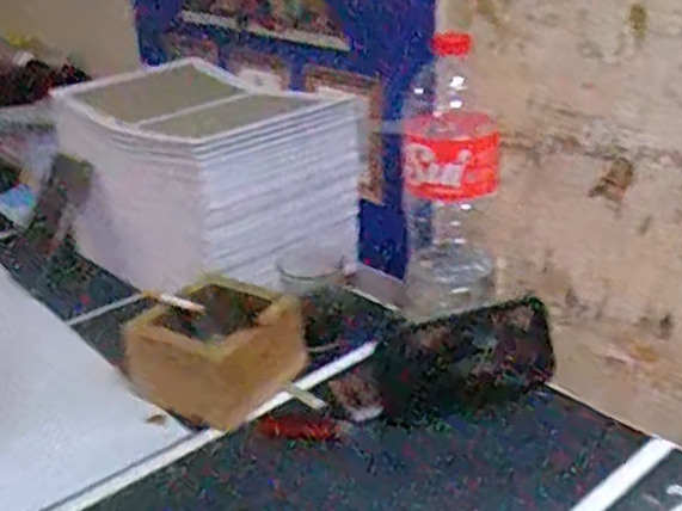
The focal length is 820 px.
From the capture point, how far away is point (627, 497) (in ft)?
2.060

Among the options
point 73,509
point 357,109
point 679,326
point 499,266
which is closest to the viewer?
point 73,509

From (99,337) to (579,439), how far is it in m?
0.568

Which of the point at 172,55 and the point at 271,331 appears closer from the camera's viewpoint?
the point at 271,331

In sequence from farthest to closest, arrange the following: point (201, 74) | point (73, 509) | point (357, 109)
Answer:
1. point (201, 74)
2. point (357, 109)
3. point (73, 509)

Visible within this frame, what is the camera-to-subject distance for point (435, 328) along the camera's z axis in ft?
2.479

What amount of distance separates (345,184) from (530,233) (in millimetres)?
234

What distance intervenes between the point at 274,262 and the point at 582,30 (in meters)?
0.417

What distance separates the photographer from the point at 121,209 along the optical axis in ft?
3.353

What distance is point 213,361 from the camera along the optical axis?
0.768m

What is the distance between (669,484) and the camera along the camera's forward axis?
0.636m

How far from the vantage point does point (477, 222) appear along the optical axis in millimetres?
819

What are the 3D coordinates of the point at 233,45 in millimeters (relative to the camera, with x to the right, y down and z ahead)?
(-131, -255, 1003)

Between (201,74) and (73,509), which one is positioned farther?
(201,74)

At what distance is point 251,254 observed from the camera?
0.920m

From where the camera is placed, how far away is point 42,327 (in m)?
0.957

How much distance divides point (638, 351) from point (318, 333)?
29.7cm

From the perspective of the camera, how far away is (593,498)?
0.636 m

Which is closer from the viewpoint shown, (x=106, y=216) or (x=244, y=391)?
(x=244, y=391)

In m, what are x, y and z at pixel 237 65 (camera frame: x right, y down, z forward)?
(-0.128, -0.235, 1.017)

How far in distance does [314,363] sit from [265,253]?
0.644ft

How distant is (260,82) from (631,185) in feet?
1.627

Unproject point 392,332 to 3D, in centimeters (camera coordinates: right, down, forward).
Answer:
(4.8, 7.2, 76.5)
